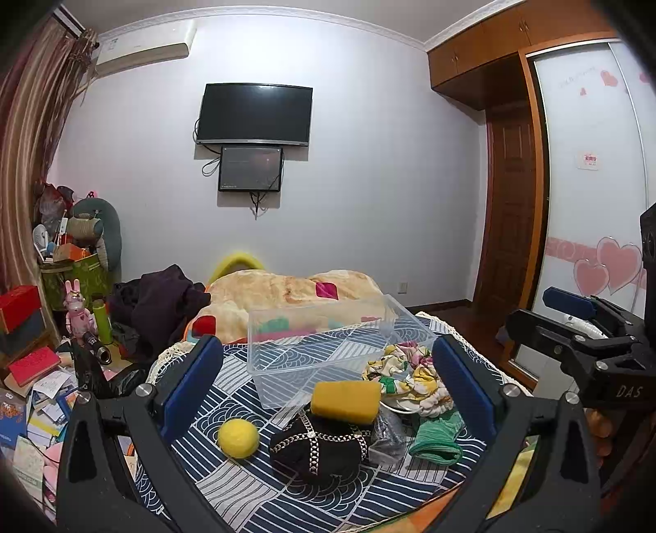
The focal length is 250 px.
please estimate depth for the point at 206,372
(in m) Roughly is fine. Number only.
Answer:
0.1
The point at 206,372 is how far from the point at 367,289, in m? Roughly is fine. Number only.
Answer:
1.0
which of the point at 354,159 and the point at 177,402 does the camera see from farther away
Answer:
point at 354,159
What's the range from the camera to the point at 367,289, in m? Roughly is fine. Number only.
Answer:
1.0
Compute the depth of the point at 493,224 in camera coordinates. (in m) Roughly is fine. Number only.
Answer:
2.0
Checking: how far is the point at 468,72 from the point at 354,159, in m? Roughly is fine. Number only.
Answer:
1.2
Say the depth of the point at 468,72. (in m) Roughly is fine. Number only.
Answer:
1.3
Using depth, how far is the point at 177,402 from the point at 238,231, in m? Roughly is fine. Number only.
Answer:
1.6
